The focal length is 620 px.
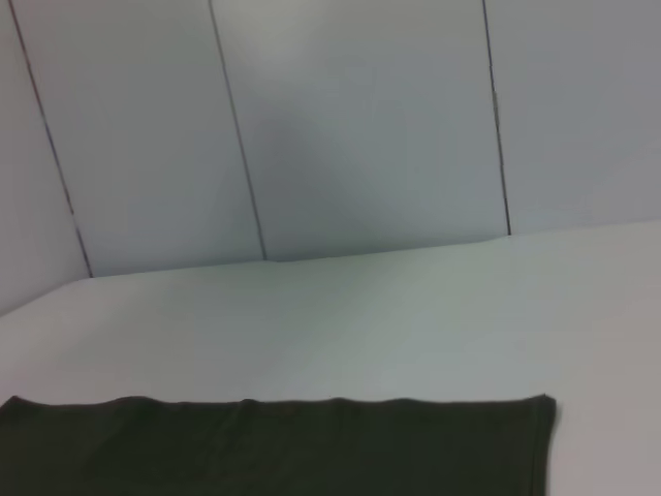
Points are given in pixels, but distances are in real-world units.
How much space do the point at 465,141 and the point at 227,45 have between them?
1.207 feet

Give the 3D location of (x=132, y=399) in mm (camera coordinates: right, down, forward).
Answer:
(-196, 143, 605)

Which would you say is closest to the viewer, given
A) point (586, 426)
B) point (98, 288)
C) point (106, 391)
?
point (586, 426)

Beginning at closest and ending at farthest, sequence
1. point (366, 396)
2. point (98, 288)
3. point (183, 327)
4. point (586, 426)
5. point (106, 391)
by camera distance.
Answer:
point (586, 426), point (366, 396), point (106, 391), point (183, 327), point (98, 288)

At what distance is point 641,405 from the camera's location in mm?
443

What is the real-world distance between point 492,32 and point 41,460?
690 millimetres

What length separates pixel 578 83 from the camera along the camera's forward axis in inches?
31.08

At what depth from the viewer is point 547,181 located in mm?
841

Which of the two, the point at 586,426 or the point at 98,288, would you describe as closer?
the point at 586,426

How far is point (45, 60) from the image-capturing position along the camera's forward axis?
1016mm

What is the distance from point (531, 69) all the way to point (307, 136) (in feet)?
1.047

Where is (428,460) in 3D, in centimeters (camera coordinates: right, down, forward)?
(6.1, 14.1, 42.4)

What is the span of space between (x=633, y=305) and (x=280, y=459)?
14.67 inches

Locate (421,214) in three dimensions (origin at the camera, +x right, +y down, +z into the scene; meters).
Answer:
(0.124, -0.052, 0.906)

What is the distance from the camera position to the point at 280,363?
62.8 cm

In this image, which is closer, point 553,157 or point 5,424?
point 5,424

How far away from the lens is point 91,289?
1.055m

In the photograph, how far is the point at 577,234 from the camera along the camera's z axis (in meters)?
0.857

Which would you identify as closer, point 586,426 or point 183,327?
point 586,426

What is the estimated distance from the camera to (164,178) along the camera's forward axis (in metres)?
1.016

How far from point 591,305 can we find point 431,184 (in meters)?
0.323

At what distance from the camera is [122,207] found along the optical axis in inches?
41.76

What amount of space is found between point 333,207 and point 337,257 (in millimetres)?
80
